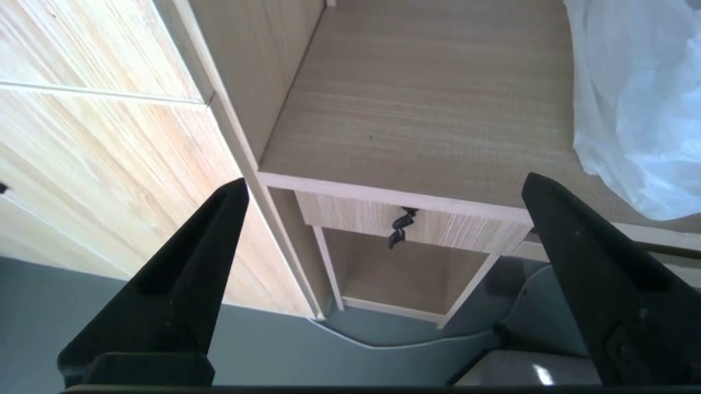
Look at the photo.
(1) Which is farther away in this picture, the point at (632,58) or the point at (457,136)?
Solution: point at (457,136)
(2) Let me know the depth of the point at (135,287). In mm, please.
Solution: 81
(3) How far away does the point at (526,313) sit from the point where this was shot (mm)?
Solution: 1013
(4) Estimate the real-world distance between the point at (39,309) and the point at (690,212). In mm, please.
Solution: 1511
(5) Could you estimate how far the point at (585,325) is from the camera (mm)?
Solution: 95
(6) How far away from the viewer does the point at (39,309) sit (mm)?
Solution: 1080
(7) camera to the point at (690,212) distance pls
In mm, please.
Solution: 330
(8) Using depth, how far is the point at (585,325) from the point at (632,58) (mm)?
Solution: 351
